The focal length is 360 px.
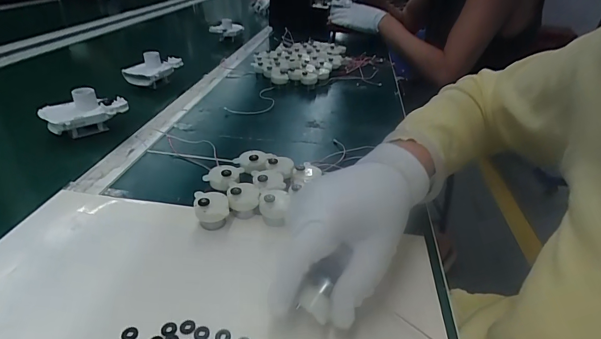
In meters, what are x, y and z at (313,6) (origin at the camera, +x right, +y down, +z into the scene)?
(0.037, -0.476, 1.049)

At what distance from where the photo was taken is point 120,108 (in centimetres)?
49.4

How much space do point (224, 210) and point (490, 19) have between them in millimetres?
841

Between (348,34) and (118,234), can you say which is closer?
(118,234)

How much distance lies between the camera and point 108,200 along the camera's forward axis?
37.6 centimetres

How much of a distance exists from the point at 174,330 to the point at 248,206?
0.420 feet

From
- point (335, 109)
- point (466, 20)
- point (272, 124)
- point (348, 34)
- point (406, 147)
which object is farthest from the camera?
point (348, 34)

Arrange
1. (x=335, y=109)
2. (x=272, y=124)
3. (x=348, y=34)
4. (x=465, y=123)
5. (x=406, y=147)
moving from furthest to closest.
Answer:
1. (x=348, y=34)
2. (x=335, y=109)
3. (x=272, y=124)
4. (x=465, y=123)
5. (x=406, y=147)

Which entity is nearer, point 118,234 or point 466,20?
point 118,234

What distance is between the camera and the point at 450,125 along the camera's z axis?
13.23 inches

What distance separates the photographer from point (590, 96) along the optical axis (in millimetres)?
249

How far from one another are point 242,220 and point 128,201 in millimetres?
124

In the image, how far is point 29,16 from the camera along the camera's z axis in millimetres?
1335

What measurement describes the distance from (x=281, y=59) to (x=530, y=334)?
642 mm

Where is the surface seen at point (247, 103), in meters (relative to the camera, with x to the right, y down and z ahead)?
(-0.086, -0.107, 0.584)

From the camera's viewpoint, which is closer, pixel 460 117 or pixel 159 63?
pixel 460 117

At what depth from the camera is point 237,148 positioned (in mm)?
513

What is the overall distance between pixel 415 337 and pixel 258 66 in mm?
593

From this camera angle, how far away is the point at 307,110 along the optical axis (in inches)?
23.74

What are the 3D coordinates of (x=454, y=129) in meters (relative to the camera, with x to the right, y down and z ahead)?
(0.144, -0.037, 0.335)

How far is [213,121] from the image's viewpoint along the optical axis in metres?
0.545

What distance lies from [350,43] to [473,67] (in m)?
0.321

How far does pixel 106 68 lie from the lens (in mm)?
1245
